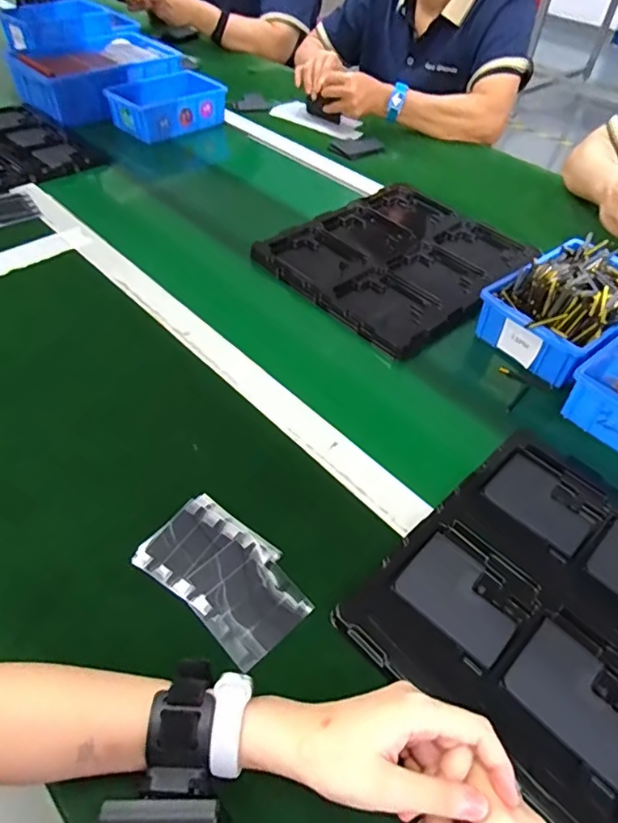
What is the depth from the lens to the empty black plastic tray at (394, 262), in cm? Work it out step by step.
Edges: (250, 256), (537, 251)
Actual span across the line of sight ≈ 40.2 cm
Span in the image = √((537 − 250)² + (256 − 251)²) = 287 px
Focal length ≈ 530 px
Depth = focal length × actual span / span in the image = 530 × 40.2 / 287 = 74.2 cm
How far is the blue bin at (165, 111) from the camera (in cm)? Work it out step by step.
Edges: (111, 120), (227, 91)
Actual span across the line of sight ≈ 22.9 cm
Span in the image = √((227 − 111)² + (120 − 91)²) = 120 px
Depth = focal length × actual span / span in the image = 530 × 22.9 / 120 = 101.1 cm
